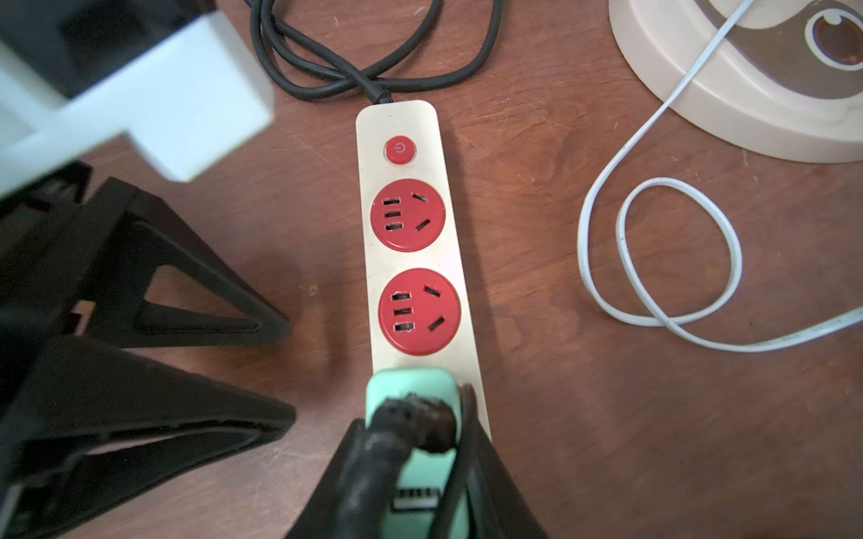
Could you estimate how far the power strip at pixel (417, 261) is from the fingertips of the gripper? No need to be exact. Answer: The straight-line distance between the gripper tips and the power strip at pixel (417, 261) is 0.07 m.
